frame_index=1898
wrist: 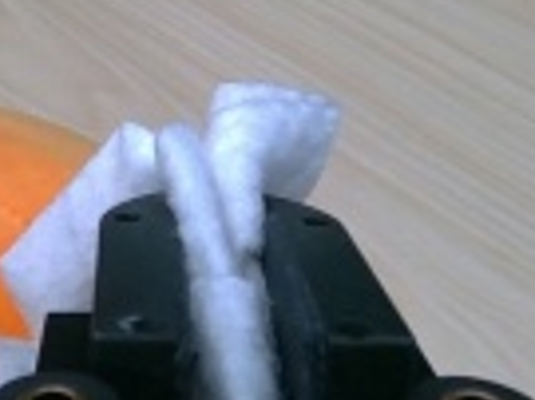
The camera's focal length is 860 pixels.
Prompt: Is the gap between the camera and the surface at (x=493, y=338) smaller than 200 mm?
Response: no

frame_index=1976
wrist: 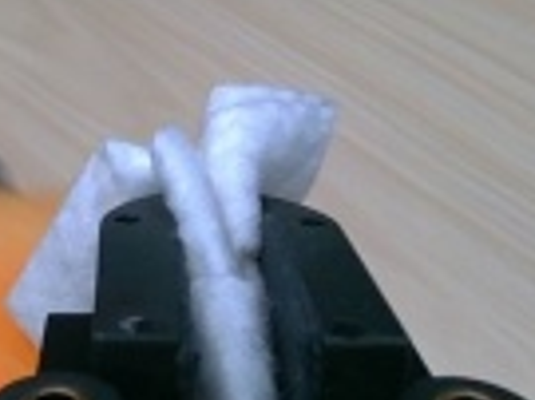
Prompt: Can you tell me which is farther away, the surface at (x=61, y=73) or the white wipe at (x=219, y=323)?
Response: surface at (x=61, y=73)

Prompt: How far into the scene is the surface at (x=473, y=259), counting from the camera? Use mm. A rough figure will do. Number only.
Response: 282

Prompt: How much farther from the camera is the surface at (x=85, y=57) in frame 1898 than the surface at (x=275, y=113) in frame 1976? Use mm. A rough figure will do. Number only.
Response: 205

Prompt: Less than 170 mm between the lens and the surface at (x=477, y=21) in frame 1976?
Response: no

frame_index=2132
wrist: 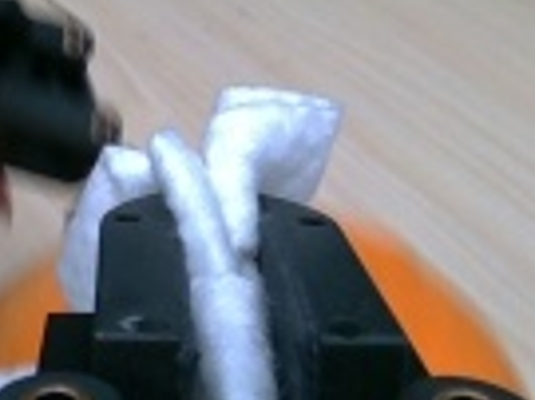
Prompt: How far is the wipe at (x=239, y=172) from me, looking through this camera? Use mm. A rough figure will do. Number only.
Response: 113

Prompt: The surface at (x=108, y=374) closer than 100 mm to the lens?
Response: yes

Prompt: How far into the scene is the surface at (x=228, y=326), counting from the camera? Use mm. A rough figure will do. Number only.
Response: 89

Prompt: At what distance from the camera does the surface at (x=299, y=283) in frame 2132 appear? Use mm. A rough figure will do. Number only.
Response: 85

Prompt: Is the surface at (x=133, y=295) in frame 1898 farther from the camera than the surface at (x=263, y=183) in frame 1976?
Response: no

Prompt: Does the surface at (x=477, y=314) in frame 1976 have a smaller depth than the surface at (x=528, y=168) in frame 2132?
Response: yes

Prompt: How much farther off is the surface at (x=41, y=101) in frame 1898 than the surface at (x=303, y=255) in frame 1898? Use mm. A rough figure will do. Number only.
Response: 220

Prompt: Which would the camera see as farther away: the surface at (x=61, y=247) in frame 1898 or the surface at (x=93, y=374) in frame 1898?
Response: surface at (x=61, y=247) in frame 1898

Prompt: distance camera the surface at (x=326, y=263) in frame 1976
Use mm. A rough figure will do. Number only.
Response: 89

